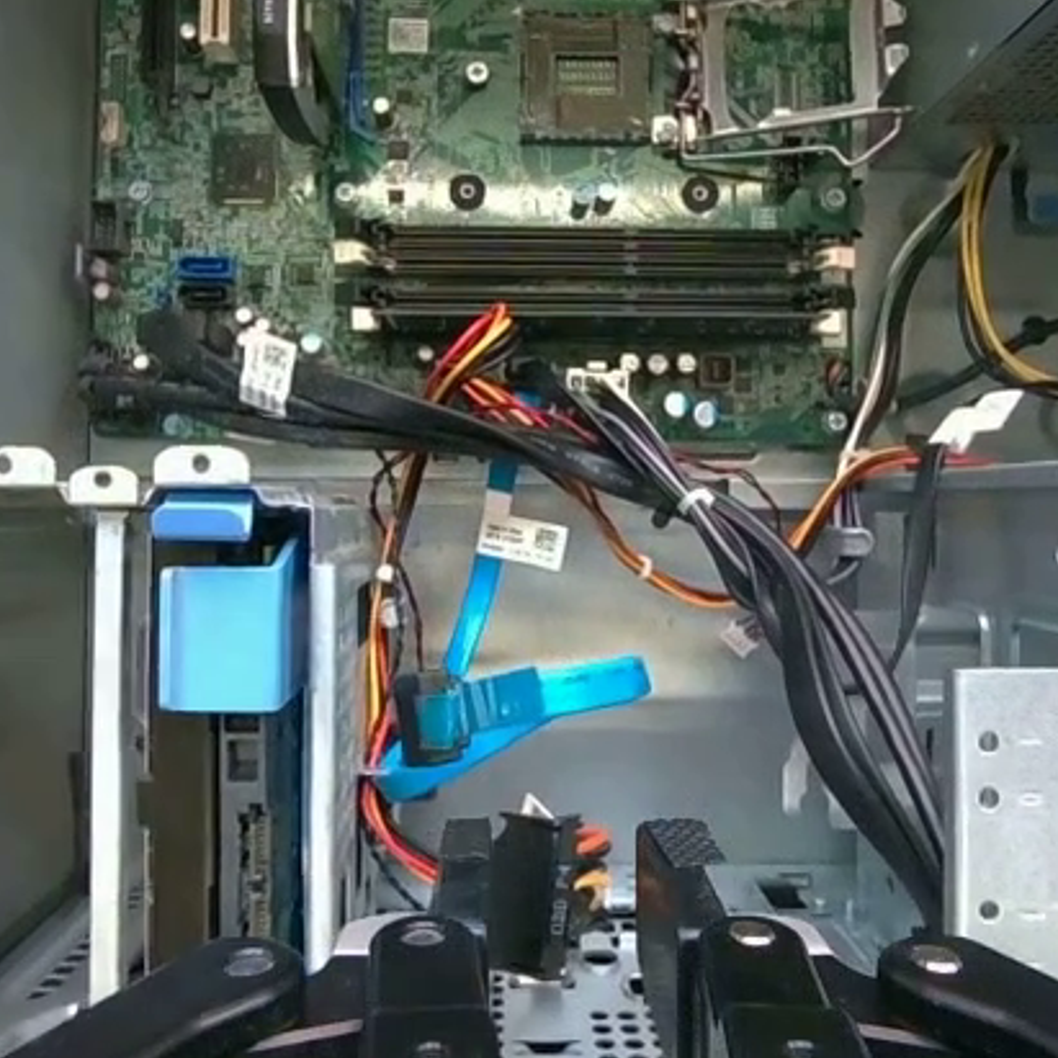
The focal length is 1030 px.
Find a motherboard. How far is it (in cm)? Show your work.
Location: (495, 14)
Endpoints: (100, 142), (826, 148)
Size in the image = √((826 - 100)² + (148 - 142)²) = 726 px
Physical size ≈ 22.8 cm
Distance from the camera = focal length × physical size / size in the image = 1030 × 22.8 / 726 = 32.3 cm
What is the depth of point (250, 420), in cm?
26.5
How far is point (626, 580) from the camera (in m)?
0.342
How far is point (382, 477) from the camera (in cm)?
27.8
